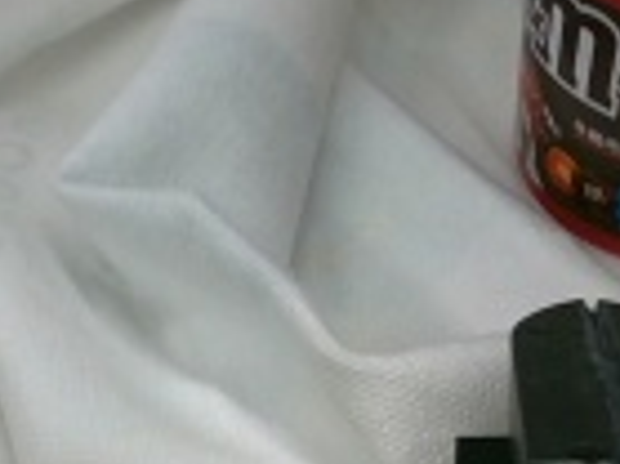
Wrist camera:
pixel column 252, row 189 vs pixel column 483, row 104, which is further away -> pixel column 483, row 104
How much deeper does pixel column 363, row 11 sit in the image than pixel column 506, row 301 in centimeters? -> around 6.5 cm
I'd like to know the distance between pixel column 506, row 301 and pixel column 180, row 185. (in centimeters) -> around 6.1 cm
